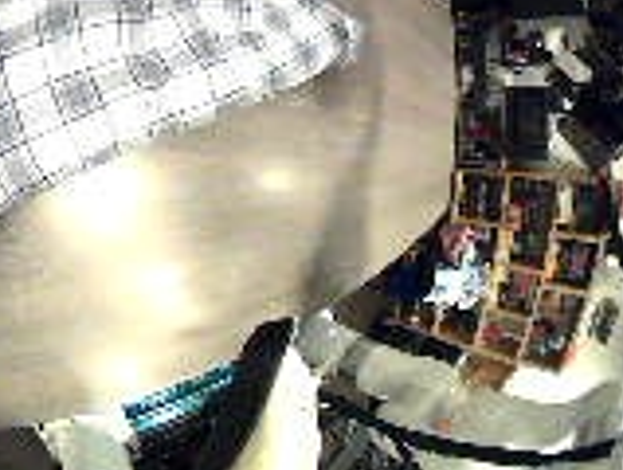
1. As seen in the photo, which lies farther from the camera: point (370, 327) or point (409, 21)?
Point (370, 327)
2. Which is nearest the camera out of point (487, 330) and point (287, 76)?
Point (287, 76)
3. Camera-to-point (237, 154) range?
31.9 centimetres
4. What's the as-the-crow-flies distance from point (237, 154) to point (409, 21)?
55.2 centimetres
